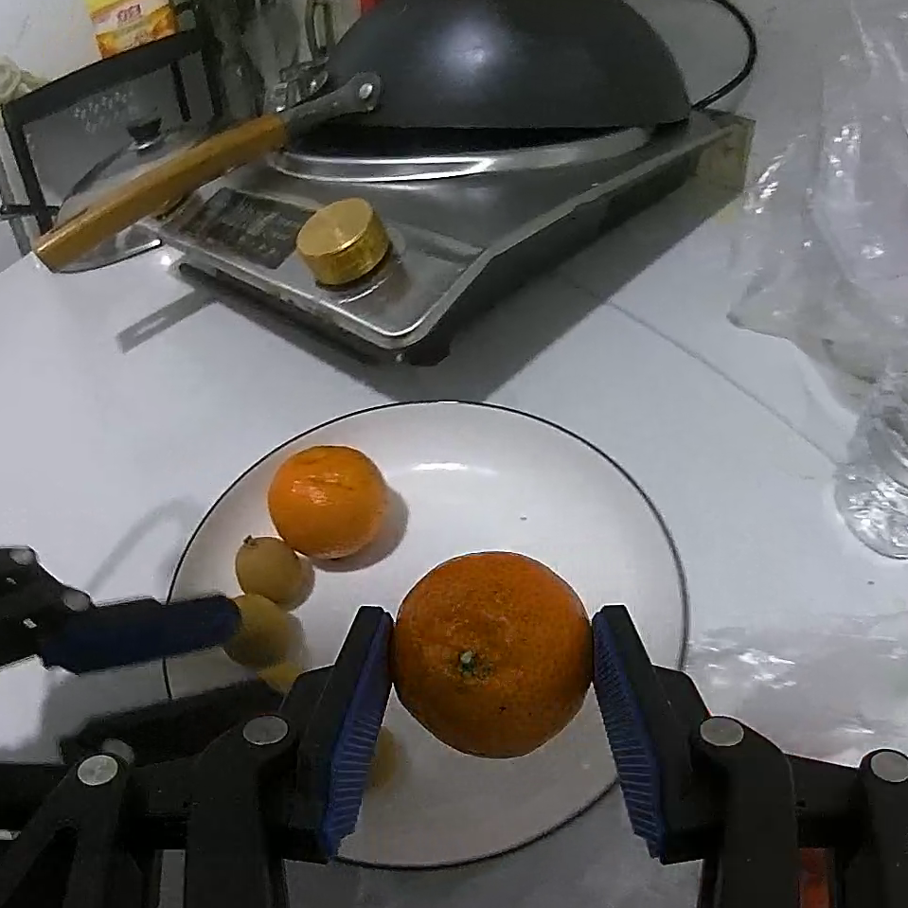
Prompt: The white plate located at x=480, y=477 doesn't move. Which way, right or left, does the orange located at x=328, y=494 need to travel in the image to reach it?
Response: right

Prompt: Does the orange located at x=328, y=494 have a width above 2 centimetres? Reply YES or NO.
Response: YES

